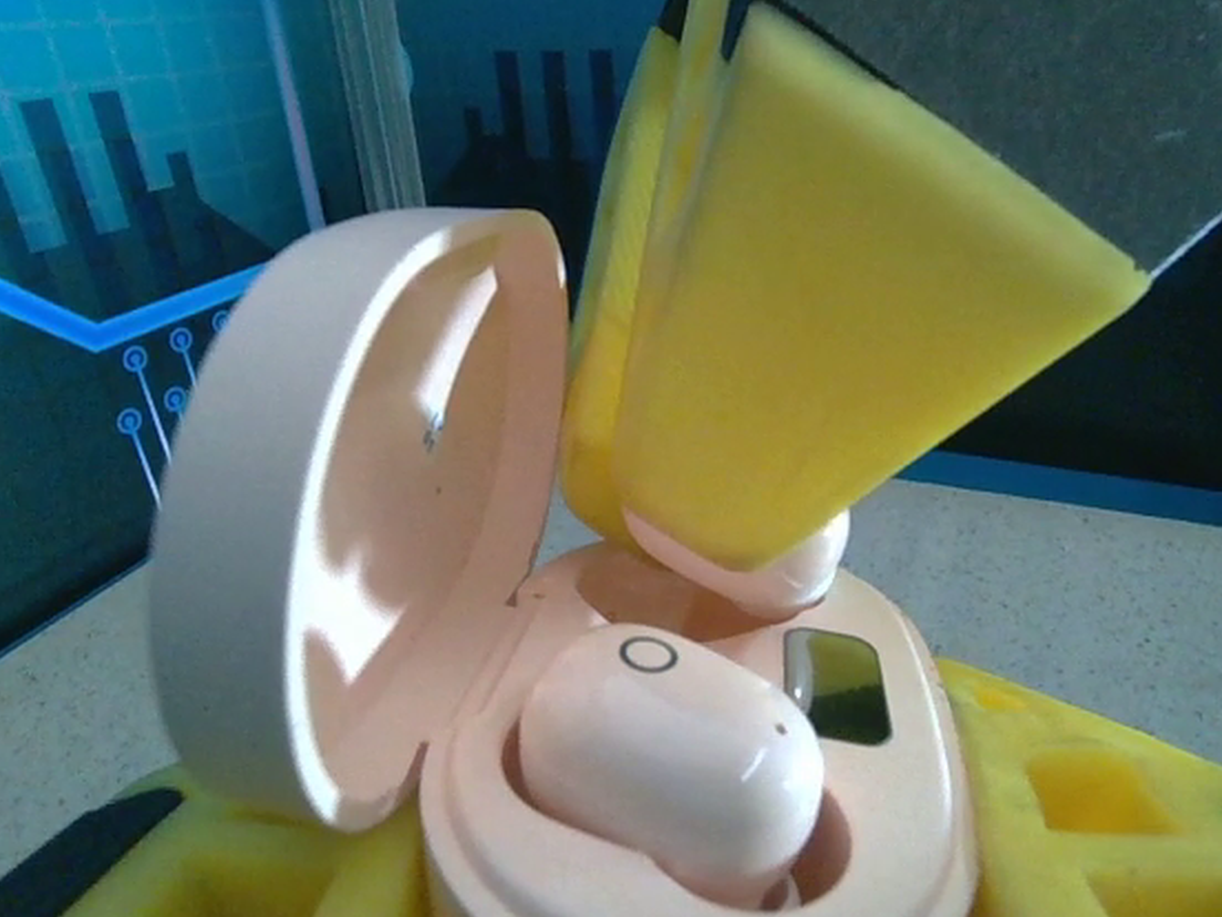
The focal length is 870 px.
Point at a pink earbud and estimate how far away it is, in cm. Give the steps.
Pixel: (658, 747)
Endpoints: (536, 682), (812, 829)
Size in the image = √((812 - 536)² + (829 - 682)²) = 313 px
Real size ≈ 2.0 cm
Depth = focal length · real size / size in the image = 870 · 2.0 / 313 = 5.6 cm
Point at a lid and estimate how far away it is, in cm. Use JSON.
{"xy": [359, 481], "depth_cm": 6.3}
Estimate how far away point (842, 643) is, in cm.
7.5
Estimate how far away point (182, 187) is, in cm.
60.2
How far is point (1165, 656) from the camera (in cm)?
46.1
